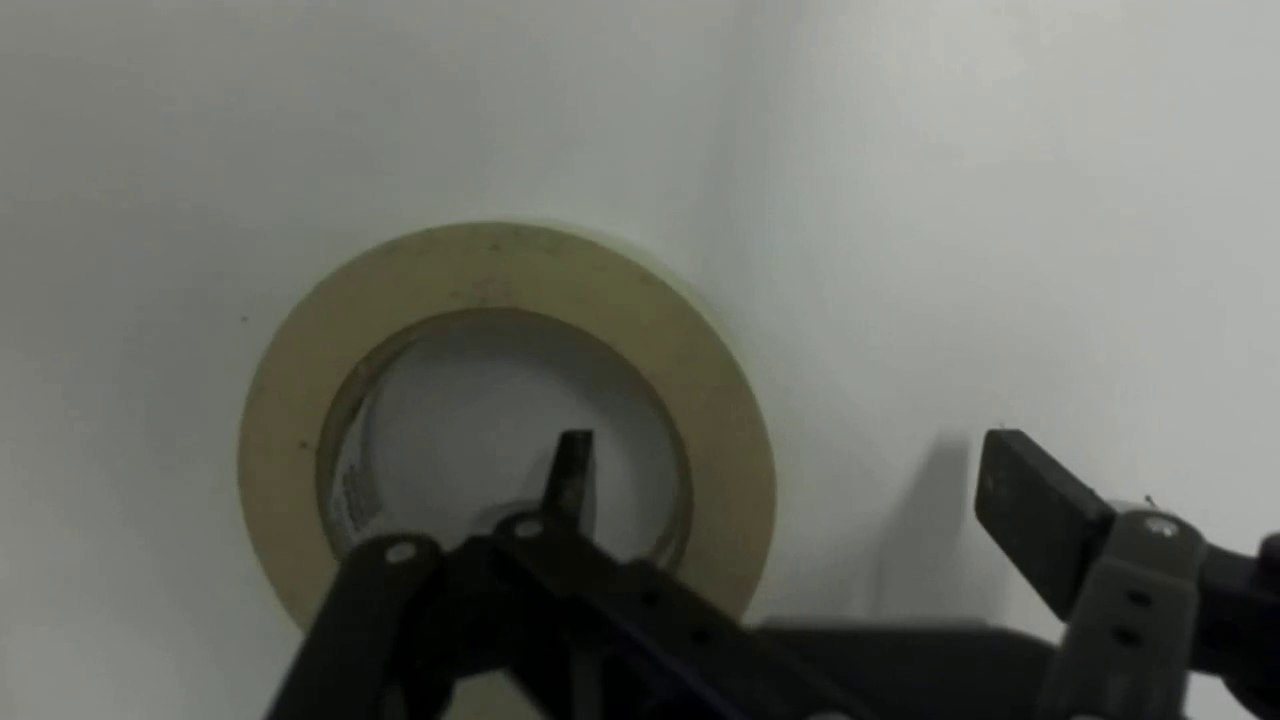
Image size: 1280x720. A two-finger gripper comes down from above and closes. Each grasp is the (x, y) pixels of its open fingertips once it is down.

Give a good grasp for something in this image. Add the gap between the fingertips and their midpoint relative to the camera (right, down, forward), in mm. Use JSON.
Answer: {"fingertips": [[487, 172], [508, 369]], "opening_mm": 44, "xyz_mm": [-32, -20, 165]}

